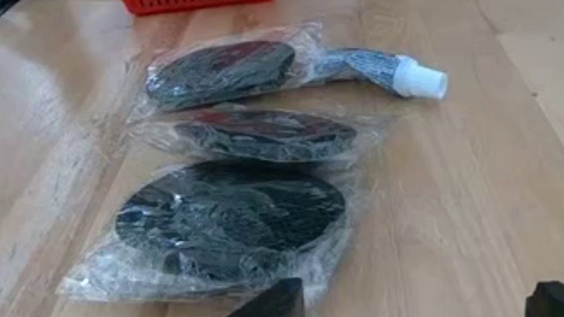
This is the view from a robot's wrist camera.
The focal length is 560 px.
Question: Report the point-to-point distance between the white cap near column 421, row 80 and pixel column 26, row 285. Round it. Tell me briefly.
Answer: Looks like 23 cm.

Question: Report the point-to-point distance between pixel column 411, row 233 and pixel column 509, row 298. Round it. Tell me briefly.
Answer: Looks like 5 cm.

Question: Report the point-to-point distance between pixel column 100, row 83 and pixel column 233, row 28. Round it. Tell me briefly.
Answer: Looks like 12 cm.

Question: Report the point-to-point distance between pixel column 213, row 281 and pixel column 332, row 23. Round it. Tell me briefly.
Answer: Looks like 30 cm.

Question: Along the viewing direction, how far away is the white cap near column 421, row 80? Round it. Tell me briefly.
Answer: 33 cm from the camera.

